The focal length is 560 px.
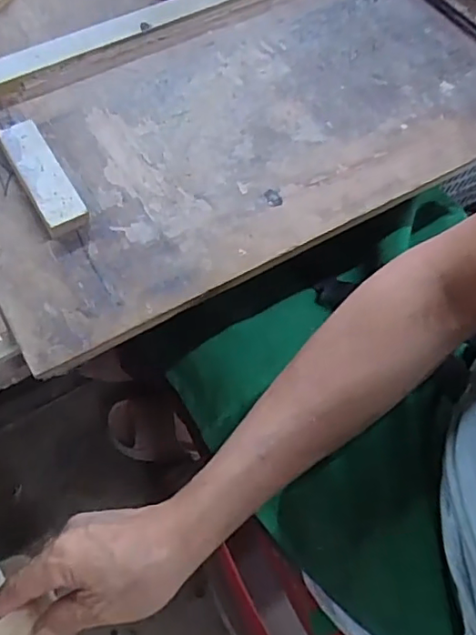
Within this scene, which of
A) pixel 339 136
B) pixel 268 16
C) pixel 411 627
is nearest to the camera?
pixel 411 627

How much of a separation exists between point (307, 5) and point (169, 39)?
164 mm

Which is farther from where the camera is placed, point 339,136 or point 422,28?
point 422,28

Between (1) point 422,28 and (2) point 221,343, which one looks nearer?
(2) point 221,343

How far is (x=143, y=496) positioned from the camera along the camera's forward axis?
103.9 centimetres

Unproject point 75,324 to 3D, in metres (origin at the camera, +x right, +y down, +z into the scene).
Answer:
(-0.112, 0.004, 0.374)

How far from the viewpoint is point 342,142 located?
1.597ft

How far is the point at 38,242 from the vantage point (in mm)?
392

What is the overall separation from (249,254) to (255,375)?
0.113 metres

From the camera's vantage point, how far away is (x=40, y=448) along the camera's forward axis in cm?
98.1

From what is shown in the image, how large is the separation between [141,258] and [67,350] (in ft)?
0.284

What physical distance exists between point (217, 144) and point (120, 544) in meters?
0.310

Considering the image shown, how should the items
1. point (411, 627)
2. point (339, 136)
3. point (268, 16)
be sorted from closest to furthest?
point (411, 627)
point (339, 136)
point (268, 16)

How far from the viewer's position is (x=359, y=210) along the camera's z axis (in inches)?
18.03

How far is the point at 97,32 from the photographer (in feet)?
1.548

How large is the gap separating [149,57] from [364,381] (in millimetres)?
348

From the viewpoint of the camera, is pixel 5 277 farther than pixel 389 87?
No

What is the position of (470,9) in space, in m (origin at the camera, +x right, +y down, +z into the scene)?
(0.238, -0.318, 0.571)

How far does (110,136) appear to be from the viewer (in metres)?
0.447

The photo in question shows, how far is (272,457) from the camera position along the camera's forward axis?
0.357 metres

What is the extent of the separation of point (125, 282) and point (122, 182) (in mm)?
91

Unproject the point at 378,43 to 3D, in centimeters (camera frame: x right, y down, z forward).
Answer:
(14.1, -27.8, 55.4)

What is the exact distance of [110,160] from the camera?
1.430 feet
